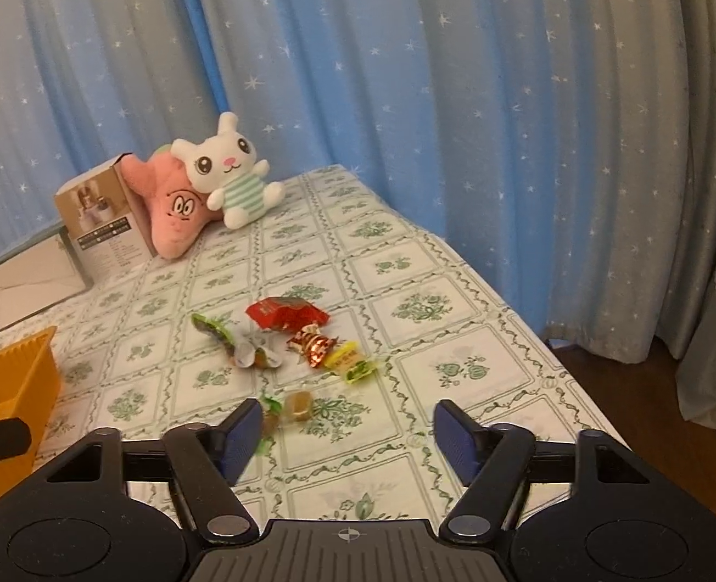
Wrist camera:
Give me the range from the camera to point [247, 291]. [cm] Format: JSON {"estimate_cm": 46.9}
Point [80, 67] — depth? [cm] Format: JSON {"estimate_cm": 68.2}
Distance of point [247, 559] from the lens? [cm] Format: JSON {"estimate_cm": 4.7}
does the camera sit more than 20 cm from point [189, 377]
Format: JSON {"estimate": true}
depth from camera for point [486, 333]
[cm] Format: JSON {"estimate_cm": 32.4}
Depth to point [422, 200], please. [cm] Format: JSON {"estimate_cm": 93.1}
Along the viewing direction, how far away is point [576, 187]? [cm] Format: JSON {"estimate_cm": 91.5}
